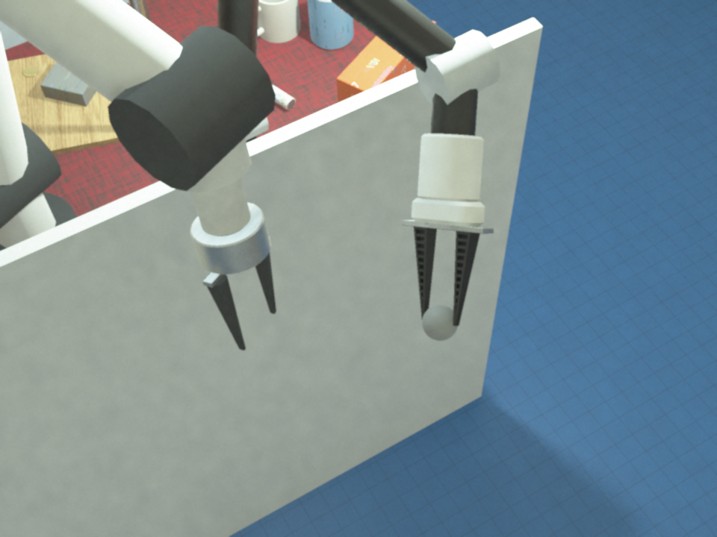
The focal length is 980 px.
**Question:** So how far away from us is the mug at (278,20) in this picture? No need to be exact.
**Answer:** It's about 5 feet away.

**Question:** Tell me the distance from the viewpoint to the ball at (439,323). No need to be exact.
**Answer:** I'd say 3 feet.

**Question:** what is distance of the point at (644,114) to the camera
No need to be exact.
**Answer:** 8 feet.

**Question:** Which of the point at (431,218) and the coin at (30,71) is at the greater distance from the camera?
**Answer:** I think the coin at (30,71).

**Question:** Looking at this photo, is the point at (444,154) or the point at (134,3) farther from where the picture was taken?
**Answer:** The farther one is the point at (134,3).

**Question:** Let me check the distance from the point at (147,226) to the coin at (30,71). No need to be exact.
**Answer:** 2 feet

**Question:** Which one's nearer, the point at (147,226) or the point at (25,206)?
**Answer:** I'd say the point at (147,226).

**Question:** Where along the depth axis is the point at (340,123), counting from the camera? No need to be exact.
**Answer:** It's about 4 feet away.

